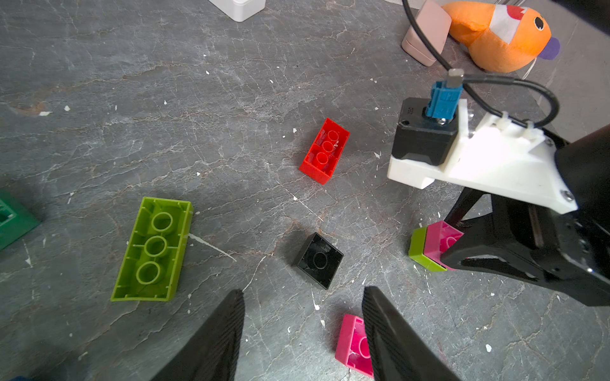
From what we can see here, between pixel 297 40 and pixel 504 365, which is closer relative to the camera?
pixel 504 365

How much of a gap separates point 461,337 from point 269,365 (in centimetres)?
19.4

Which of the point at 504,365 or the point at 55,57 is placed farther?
the point at 504,365

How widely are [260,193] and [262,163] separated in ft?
0.10

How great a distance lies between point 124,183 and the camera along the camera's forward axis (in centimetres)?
17.6

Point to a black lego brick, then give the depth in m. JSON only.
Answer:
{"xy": [320, 261], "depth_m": 0.181}

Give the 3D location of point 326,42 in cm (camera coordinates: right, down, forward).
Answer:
(3.4, -20.2, 32.9)

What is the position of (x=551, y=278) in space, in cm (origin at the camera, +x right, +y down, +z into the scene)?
(16.2, 6.0, 14.0)

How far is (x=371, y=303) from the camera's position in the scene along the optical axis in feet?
0.29

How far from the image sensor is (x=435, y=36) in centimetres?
39.3

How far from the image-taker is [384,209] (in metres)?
0.25

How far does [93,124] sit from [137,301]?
146mm

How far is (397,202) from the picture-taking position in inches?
10.07

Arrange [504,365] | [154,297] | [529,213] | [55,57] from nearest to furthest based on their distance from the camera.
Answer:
1. [529,213]
2. [154,297]
3. [55,57]
4. [504,365]

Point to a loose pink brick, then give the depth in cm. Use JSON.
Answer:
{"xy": [351, 346], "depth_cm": 16.7}

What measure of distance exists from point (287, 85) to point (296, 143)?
0.08m

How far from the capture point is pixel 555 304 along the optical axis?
273 mm

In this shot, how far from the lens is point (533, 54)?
1.304ft

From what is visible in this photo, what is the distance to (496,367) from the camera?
0.706 ft
